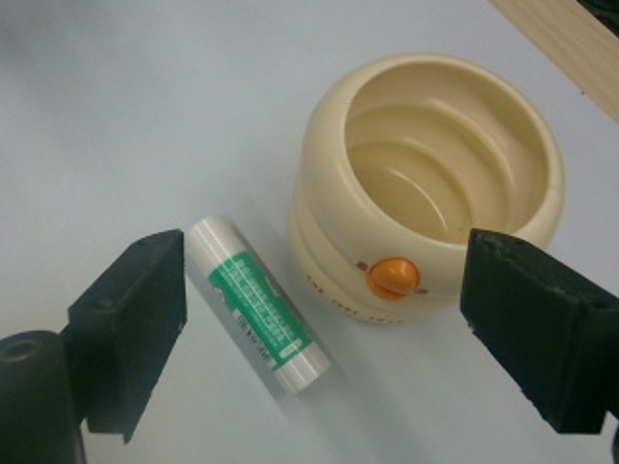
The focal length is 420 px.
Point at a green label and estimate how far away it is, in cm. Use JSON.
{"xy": [264, 316], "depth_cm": 20.0}
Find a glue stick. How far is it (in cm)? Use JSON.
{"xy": [242, 281], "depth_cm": 20.5}
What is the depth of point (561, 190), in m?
0.151
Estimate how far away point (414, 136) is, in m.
0.202
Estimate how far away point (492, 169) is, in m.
0.187
